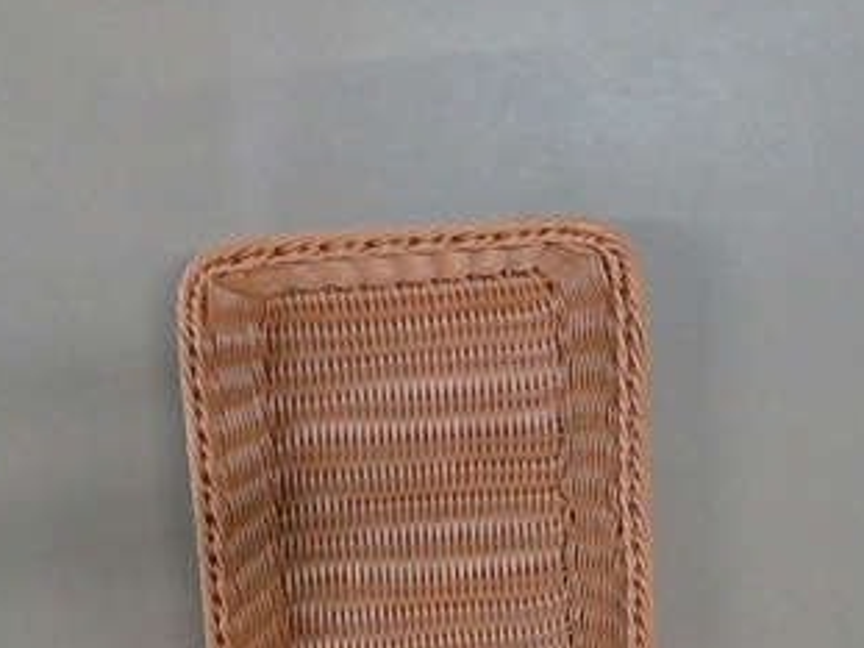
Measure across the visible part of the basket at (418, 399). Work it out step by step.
True size ≈ 23.7 cm
Edge pixels: (200, 544), (644, 518)
Size in the image = √((644 - 200)² + (544 - 518)²) = 445 px
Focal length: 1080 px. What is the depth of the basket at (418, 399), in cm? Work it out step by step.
Distance from the camera = focal length · true size / size in the image = 1080 · 23.7 / 445 = 57.5 cm
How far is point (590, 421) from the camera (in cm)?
59.2
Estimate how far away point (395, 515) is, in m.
0.627
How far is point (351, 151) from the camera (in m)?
0.608
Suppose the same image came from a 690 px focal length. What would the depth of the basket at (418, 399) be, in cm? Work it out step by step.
Distance from the camera = focal length · true size / size in the image = 690 · 23.7 / 445 = 36.7 cm
